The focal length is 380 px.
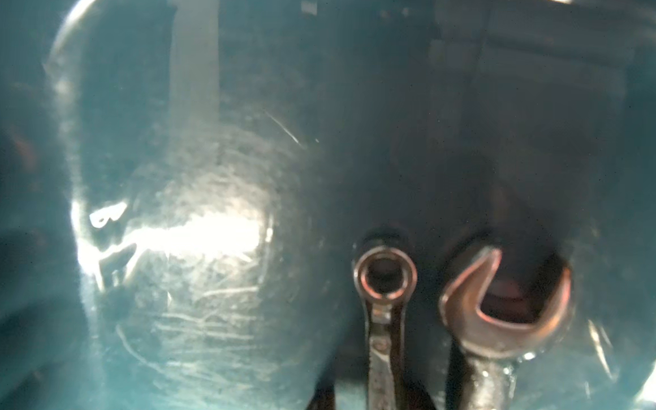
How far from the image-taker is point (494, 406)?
0.08 meters

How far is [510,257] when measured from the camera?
0.07 metres

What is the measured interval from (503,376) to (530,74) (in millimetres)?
58

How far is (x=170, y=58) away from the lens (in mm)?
64

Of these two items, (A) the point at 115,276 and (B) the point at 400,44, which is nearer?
(B) the point at 400,44

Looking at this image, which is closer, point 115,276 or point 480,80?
point 480,80

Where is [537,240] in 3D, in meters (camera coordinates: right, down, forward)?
(0.041, 0.006, 0.070)

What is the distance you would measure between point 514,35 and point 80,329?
0.333 feet

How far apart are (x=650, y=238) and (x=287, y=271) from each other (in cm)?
7.1

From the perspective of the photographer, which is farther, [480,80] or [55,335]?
[55,335]

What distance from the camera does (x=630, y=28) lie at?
0.182 ft

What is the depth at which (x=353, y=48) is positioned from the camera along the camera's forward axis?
0.06 meters

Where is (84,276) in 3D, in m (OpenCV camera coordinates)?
(-0.049, 0.014, 0.083)

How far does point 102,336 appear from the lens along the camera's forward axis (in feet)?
0.29

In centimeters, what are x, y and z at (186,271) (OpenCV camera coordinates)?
(-2.8, 1.2, 8.1)

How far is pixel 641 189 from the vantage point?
6.4 centimetres

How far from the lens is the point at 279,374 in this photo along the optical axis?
0.09m

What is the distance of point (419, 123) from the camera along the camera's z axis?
2.61 inches

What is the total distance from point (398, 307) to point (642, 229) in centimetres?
4.9

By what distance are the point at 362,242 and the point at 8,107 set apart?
62mm

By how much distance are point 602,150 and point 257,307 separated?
0.07 m
